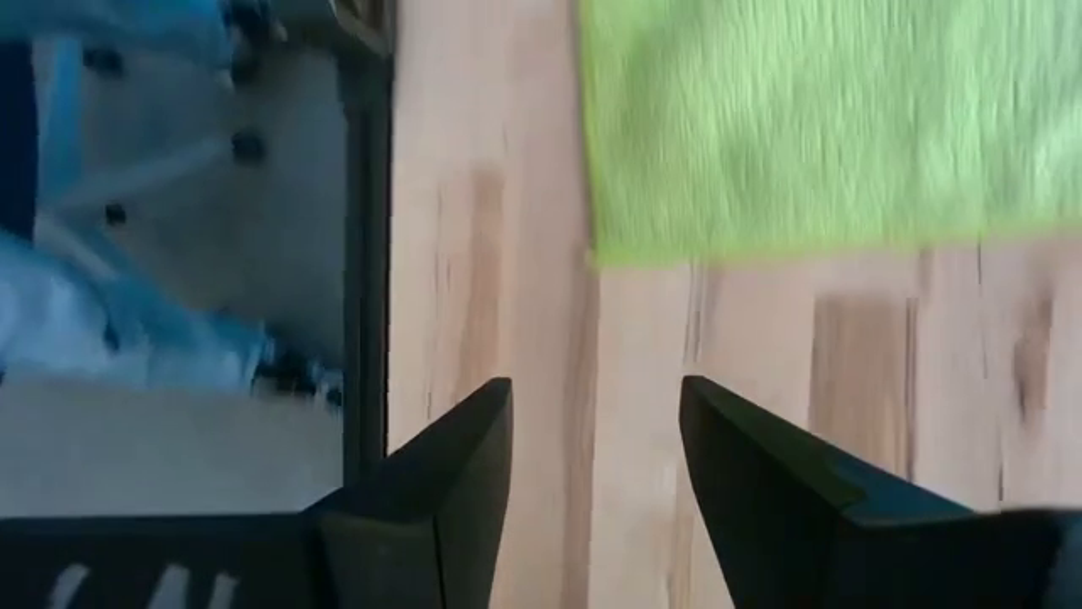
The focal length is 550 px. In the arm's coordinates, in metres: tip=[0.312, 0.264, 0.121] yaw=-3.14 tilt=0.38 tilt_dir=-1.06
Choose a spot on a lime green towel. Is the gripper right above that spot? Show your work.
Lime green towel: at (814, 126)
Going straight down, the gripper lands at: (630, 342)
Gap right in the picture: about 0.071 m
Gap up in the picture: about 0.088 m
Picture right, in the arm's axes = (cos(yaw), sin(yaw)) = (cos(-3.14), sin(-3.14)) = (-1.000, -0.002)
Picture up, in the arm's axes = (-sin(yaw), cos(yaw)) = (0.002, -1.000)
Move = gap right * picture right + gap up * picture up = 0.071 * (-1.000, -0.002) + 0.088 * (0.002, -1.000) = (-0.071, -0.088) m
New position = tip + move = (0.312, 0.264) + (-0.071, -0.088) = (0.241, 0.176) m
Distance to move = sqrt((-0.071)^2 + (-0.088)^2) = 0.113 m
Lined up (within 0.02 m)? 0.113 >= 0.02, so no
